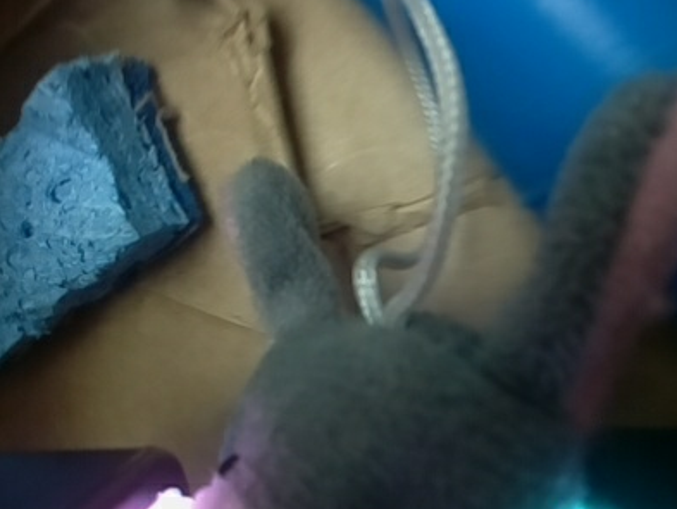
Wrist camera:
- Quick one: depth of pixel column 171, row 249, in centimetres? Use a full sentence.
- Pixel column 171, row 249 appears at a camera distance of 9.7 centimetres.
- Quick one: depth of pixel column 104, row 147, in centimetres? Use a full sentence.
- Pixel column 104, row 147 appears at a camera distance of 7.7 centimetres.
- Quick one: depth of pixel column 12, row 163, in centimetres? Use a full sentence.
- Pixel column 12, row 163 appears at a camera distance of 7.9 centimetres.
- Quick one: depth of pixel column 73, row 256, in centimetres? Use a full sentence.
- Pixel column 73, row 256 appears at a camera distance of 7.8 centimetres.
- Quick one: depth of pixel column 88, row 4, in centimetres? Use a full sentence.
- Pixel column 88, row 4 appears at a camera distance of 9.7 centimetres.
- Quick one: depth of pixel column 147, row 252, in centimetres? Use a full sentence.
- Pixel column 147, row 252 appears at a camera distance of 8.4 centimetres.
